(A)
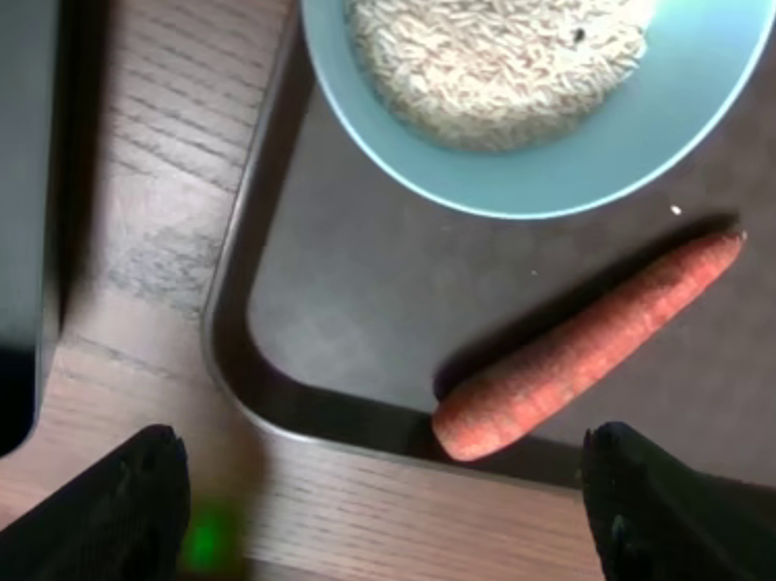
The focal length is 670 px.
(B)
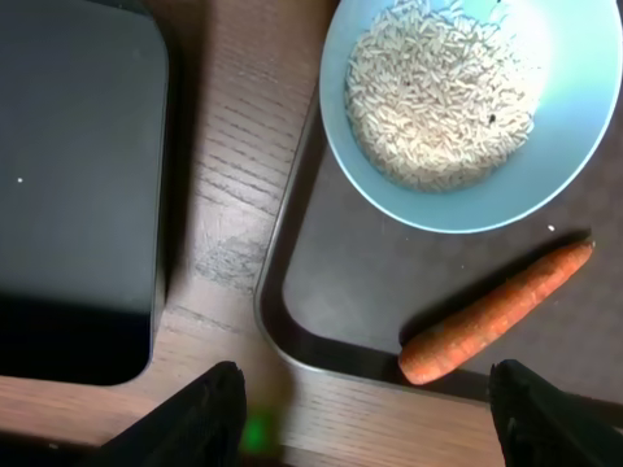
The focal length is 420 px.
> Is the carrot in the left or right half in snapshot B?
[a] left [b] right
[b] right
